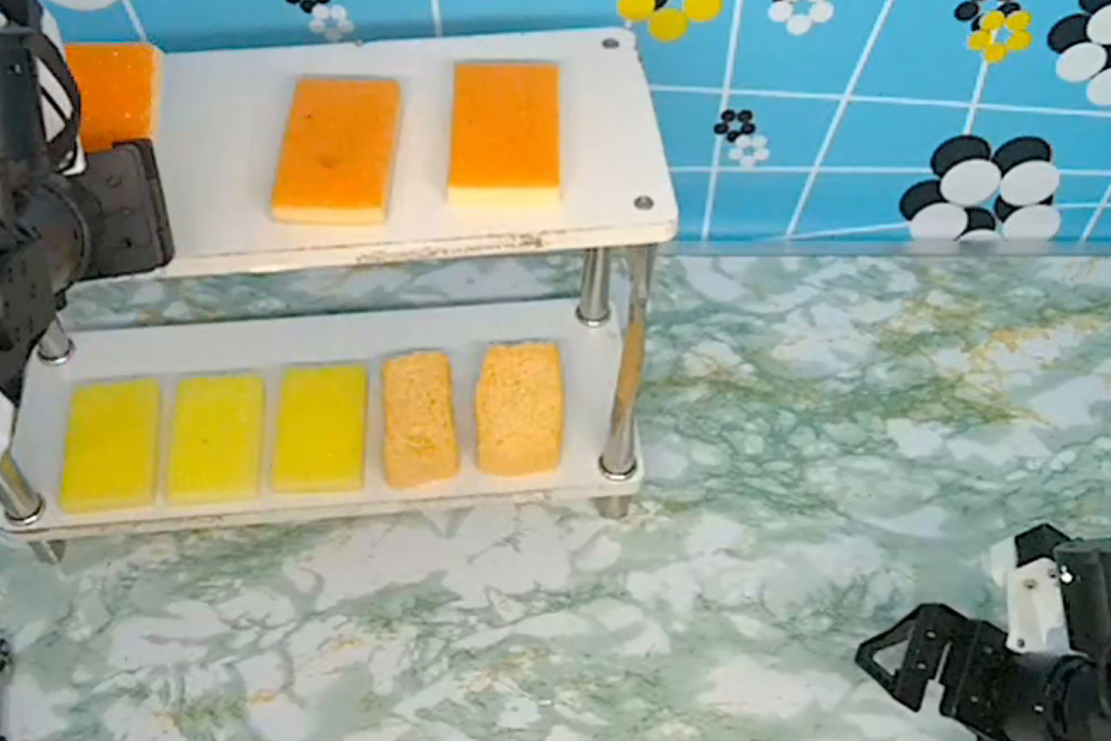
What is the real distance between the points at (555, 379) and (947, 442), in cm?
35.1
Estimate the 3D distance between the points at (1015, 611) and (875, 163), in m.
0.53
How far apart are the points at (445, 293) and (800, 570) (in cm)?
42.2
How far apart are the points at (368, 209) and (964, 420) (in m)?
0.61
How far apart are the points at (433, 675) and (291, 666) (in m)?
0.11
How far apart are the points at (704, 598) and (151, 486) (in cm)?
43.9
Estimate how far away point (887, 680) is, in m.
0.81
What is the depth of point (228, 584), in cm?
100.3
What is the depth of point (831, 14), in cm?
107.9
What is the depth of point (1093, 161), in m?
1.19
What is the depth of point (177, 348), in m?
1.07
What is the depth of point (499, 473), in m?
0.99
